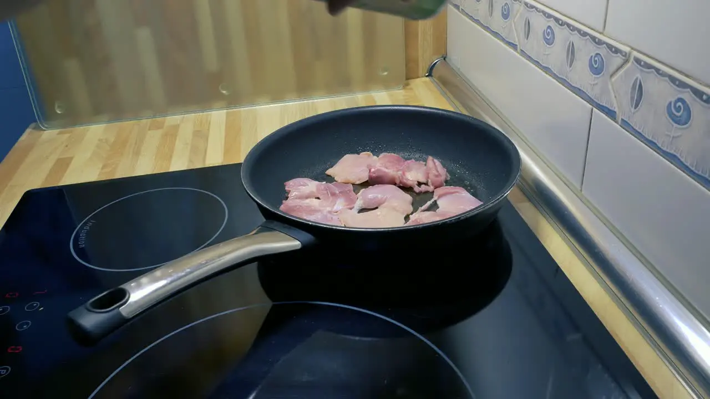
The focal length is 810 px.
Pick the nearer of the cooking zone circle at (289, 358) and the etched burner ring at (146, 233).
Should be the cooking zone circle.
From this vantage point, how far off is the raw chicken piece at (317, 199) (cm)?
About 76.1 cm.
